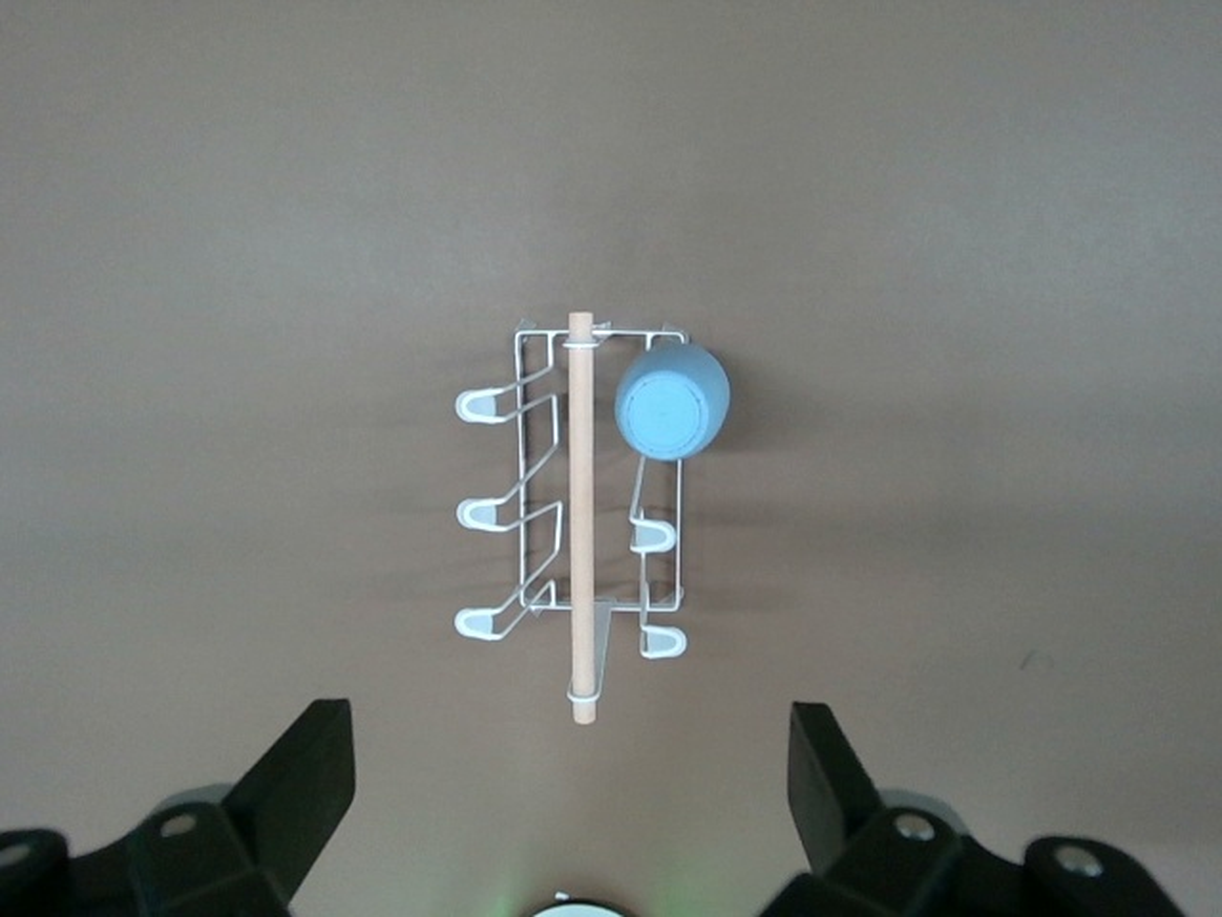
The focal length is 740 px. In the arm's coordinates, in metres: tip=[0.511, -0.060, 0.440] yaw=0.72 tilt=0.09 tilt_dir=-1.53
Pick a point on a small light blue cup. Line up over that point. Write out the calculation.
Small light blue cup: at (673, 400)
Going straight down, the gripper lands at: (634, 458)
Gap right in the picture ≈ 0.028 m
Gap up in the picture ≈ 0.058 m
Picture right, in the arm's axes = (cos(yaw), sin(yaw)) = (cos(0.72), sin(0.72)) = (0.752, 0.659)
Picture up, in the arm's axes = (-sin(yaw), cos(yaw)) = (-0.659, 0.752)
Move = gap right × picture right + gap up × picture up = 0.028 × (0.752, 0.659) + 0.058 × (-0.659, 0.752) = (-0.017, 0.062) m
Target = tip + move = (0.511, -0.060) + (-0.017, 0.062) = (0.494, 0.002) m
Distance to move = √((-0.017)² + 0.062²) = 0.064 m
Already lined up (within 0.02 m)? 0.064 ≥ 0.02, so no
